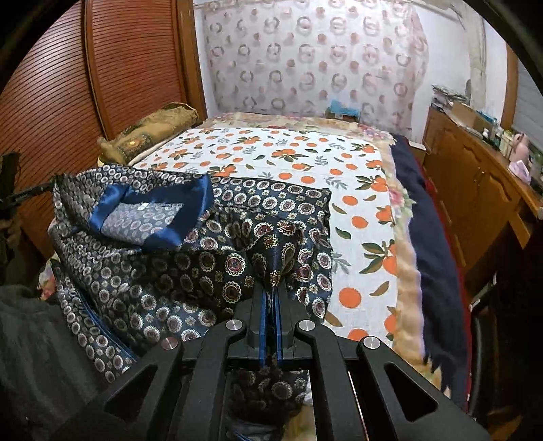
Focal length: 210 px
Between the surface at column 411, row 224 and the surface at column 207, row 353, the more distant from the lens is the surface at column 411, row 224.
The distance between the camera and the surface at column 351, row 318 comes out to 0.146 meters.
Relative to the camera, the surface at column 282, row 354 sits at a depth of 0.066 meters.
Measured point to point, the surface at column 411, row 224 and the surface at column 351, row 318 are 0.574 meters apart.
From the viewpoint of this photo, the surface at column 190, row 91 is 1.238 meters away.
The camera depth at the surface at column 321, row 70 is 1.585 meters.
